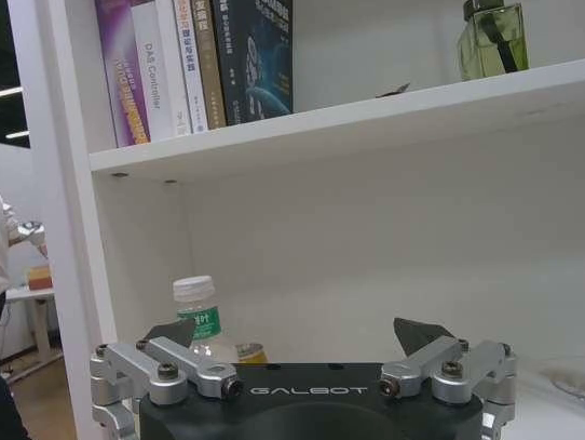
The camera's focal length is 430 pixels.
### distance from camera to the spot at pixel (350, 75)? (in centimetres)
62.4 cm

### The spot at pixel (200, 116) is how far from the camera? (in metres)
0.463 m

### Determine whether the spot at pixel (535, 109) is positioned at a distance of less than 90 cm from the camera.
Yes

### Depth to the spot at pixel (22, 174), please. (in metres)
4.256 m

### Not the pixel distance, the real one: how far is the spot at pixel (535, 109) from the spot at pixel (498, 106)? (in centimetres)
8.6 cm

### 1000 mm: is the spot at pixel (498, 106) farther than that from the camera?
No

